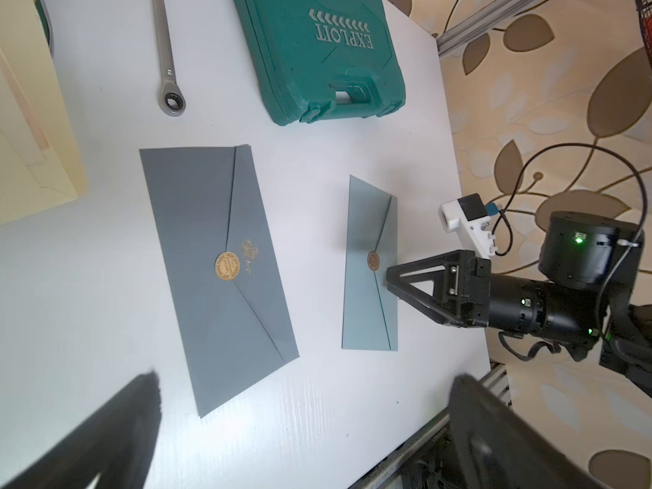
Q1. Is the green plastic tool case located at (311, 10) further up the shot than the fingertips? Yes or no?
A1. Yes

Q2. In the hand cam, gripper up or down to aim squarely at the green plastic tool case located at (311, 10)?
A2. Up

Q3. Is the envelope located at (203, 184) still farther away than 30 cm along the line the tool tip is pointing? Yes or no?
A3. No

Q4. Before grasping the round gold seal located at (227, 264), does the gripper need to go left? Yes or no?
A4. Yes

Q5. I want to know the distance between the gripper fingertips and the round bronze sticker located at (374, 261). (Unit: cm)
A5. 35 cm

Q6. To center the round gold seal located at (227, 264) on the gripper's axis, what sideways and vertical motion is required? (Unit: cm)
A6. Left by 8 cm, down by 8 cm

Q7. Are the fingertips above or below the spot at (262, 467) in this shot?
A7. Above

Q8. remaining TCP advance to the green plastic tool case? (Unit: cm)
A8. 35 cm

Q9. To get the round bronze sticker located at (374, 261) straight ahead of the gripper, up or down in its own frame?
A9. Down

